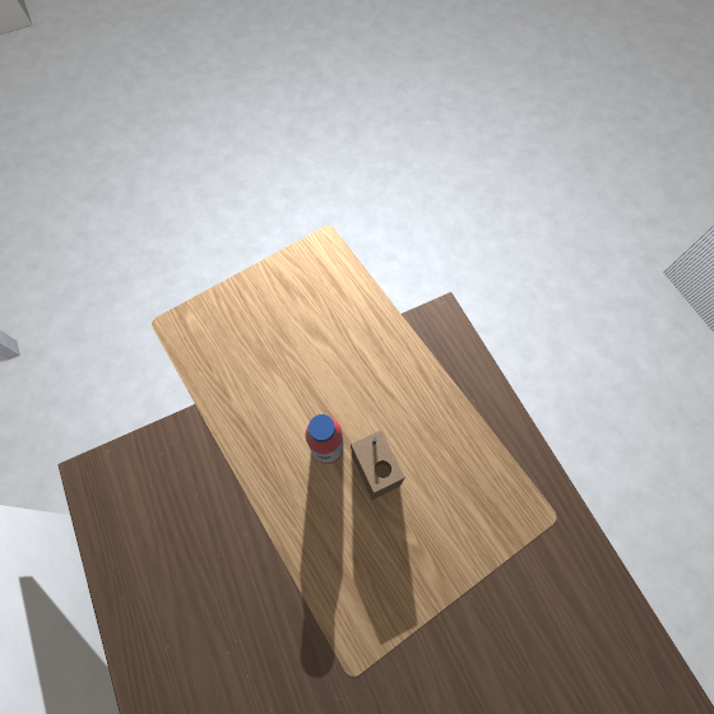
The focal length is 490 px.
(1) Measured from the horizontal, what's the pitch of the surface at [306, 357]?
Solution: 0 deg.
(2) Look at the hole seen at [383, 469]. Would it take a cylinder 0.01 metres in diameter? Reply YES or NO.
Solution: YES.
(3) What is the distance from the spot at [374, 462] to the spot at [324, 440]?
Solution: 0.07 metres.
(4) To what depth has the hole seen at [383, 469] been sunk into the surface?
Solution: 0.03 metres.
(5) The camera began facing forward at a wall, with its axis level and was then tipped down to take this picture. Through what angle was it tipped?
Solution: 68 deg.
